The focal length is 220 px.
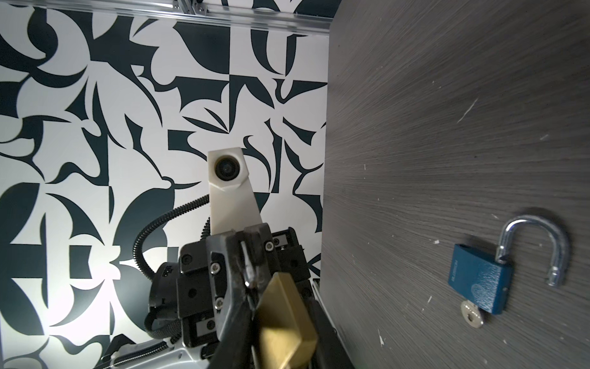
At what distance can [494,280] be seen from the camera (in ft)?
0.53

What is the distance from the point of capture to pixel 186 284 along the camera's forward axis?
154mm

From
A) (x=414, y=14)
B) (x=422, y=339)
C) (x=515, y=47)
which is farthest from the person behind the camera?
(x=414, y=14)

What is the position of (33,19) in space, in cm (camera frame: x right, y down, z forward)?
(-72.4, -43.1, 55.3)

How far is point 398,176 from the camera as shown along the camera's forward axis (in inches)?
11.40

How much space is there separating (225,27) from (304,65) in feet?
0.84

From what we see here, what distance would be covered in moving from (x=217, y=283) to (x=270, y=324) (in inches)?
2.90

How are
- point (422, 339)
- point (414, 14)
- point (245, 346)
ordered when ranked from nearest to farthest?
point (245, 346) → point (422, 339) → point (414, 14)

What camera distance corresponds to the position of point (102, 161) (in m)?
0.59

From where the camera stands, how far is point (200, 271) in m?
0.16

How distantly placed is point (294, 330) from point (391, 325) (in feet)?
0.94

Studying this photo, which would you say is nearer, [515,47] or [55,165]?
[515,47]

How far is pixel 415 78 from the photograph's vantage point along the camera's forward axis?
0.27 m

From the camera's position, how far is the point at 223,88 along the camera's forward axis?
25.24 inches

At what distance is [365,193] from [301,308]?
321 millimetres

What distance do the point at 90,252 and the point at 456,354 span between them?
84.6 centimetres

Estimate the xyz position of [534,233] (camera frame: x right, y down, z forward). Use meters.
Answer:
(0.154, 0.029, 0.150)

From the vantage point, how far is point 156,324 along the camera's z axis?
215mm

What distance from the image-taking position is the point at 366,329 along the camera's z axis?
0.35 metres

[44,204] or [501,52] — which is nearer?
[501,52]

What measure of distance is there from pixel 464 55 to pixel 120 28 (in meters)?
0.82

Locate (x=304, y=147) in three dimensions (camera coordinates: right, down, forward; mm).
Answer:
(27, -107, 686)

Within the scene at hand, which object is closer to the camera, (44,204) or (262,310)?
(262,310)
